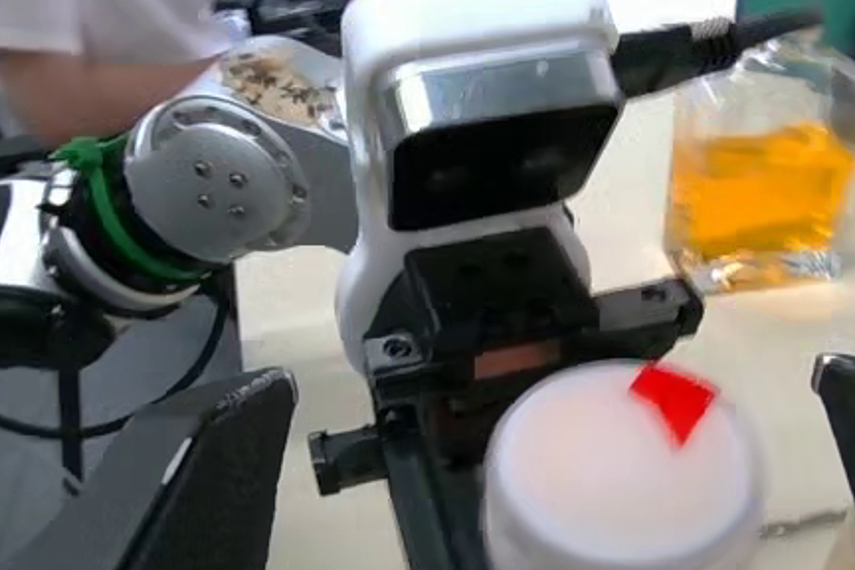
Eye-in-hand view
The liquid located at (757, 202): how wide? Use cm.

roughly 9.5 centimeters

